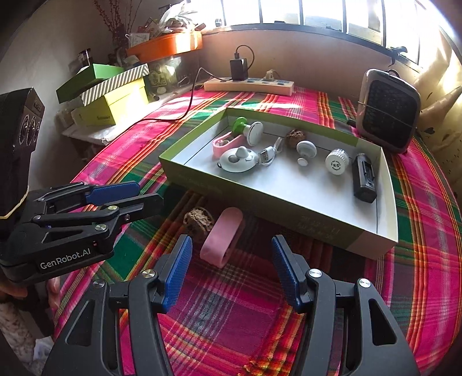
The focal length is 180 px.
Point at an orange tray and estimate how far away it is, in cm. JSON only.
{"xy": [143, 54], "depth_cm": 41.6}
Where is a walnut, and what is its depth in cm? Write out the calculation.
Location: (198, 221)
Opposite edges: (188, 212), (208, 234)
Size in the image = sqrt((208 - 188)^2 + (234 - 212)^2) = 30 px
True size ≈ 2.4 cm
Distance = focal length * true size / size in the image = 180 * 2.4 / 30 = 14.4 cm
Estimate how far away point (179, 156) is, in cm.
20.5
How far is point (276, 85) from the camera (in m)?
0.38
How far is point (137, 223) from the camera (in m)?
0.17
